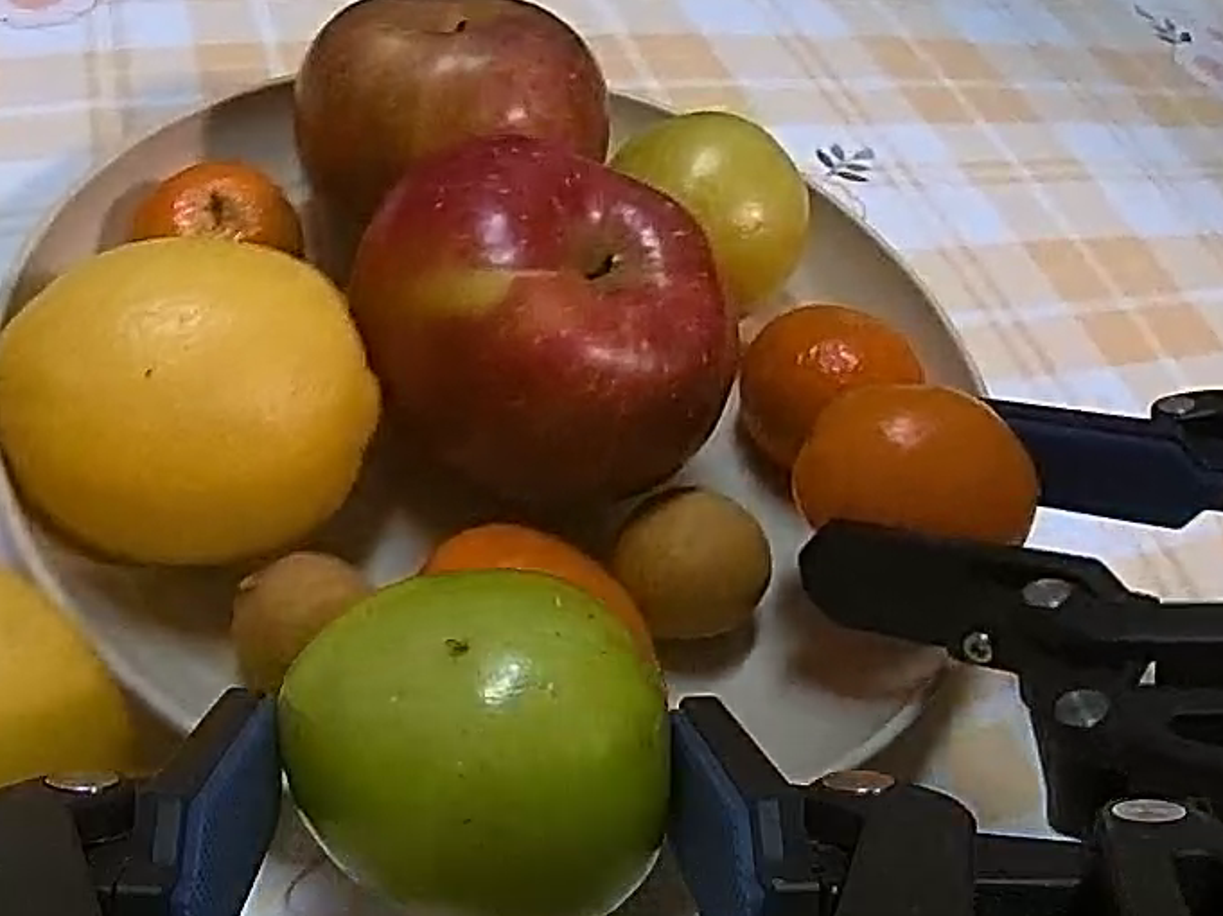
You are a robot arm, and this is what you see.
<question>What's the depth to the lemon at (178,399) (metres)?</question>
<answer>0.205 metres</answer>
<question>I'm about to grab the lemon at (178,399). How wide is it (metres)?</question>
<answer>0.061 metres</answer>
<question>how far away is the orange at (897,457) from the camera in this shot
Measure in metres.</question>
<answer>0.217 metres</answer>
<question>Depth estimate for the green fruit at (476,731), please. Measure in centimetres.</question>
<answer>13.1 centimetres</answer>
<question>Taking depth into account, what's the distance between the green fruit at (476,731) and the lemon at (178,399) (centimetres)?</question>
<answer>9.3 centimetres</answer>
